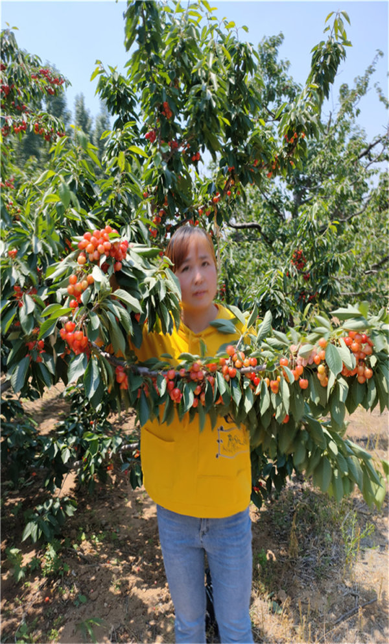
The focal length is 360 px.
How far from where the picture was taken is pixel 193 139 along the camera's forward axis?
2.15 metres

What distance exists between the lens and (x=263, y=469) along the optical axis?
2.06 meters

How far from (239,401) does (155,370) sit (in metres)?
0.29

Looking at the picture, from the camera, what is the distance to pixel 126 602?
2309 mm

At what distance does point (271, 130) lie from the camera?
266 cm

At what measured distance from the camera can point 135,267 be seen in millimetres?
1040

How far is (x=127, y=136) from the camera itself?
1.98m

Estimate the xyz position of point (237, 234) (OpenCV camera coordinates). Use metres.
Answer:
(0.83, -1.69, 6.89)

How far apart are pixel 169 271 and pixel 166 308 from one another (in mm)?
110

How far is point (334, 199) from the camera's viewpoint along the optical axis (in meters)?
4.67

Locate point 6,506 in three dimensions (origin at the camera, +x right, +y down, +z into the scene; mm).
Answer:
(-1610, 1577, 3053)

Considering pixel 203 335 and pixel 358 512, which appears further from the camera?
pixel 358 512

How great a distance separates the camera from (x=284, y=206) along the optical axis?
237 inches

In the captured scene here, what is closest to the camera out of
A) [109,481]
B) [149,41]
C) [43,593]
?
[149,41]

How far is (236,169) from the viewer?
2.25 metres

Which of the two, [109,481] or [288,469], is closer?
[288,469]

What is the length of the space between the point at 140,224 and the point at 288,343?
0.74 metres

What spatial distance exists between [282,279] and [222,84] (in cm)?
136

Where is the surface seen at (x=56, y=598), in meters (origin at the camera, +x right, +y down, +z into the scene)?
(-0.90, 1.80, 2.32)

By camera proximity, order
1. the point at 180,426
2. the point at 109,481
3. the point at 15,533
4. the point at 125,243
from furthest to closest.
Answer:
the point at 109,481
the point at 15,533
the point at 180,426
the point at 125,243

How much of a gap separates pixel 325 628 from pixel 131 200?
262 centimetres

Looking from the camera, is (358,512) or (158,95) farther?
(358,512)

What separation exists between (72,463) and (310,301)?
2684 mm
